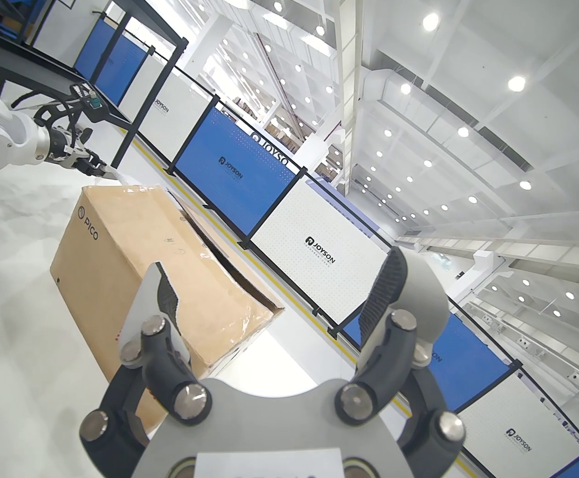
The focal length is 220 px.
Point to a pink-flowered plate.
pink-flowered plate not visible
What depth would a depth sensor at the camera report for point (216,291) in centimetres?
29.8
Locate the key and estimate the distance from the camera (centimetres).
no key in view
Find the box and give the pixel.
(133,253)
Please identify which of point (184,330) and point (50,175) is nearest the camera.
point (184,330)
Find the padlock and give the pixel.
not in the image
